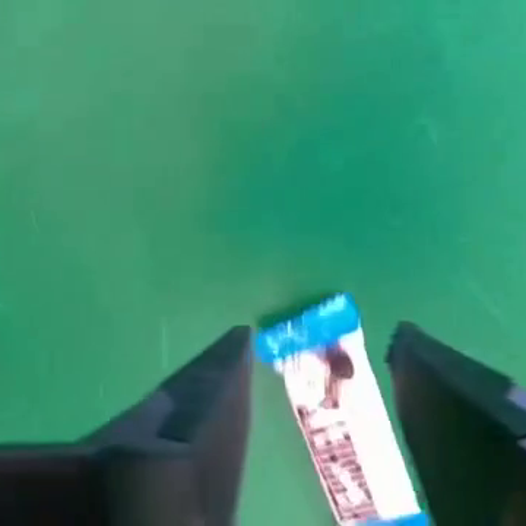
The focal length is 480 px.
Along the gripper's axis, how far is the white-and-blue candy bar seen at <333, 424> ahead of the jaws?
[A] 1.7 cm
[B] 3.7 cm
B
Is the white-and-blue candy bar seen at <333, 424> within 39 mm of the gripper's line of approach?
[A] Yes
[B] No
B
